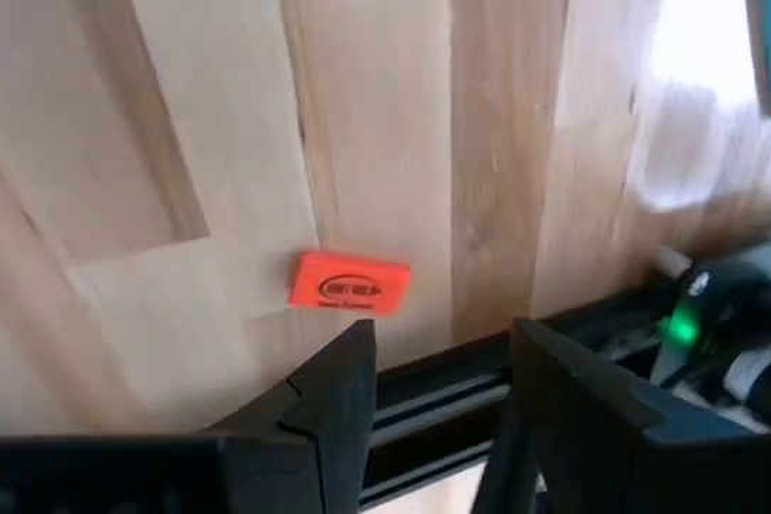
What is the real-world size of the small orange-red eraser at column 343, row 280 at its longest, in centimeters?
approximately 4.5 cm
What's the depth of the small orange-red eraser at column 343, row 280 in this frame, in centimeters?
approximately 17.7 cm
